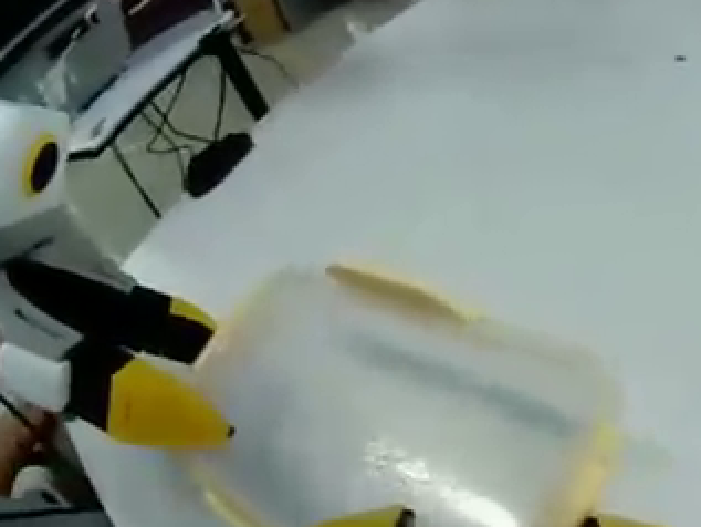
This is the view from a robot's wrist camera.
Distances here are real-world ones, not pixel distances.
pixel <286, 249> to pixel <565, 74> straight line ... 29.6 cm
estimated depth of pixel <565, 74> ... 38.3 cm
pixel <545, 96> z distance from camera ... 36.8 cm
larger camera distance pixel <286, 249> or pixel <660, 220> ... Pixel <286, 249>
camera-to-pixel <640, 280> distance ... 21.2 cm
spatial distance pixel <640, 280> to pixel <545, 96> ... 22.2 cm
pixel <423, 133> depth from viewpoint ... 40.3 cm
pixel <262, 297> / pixel <660, 220> distance ... 22.6 cm
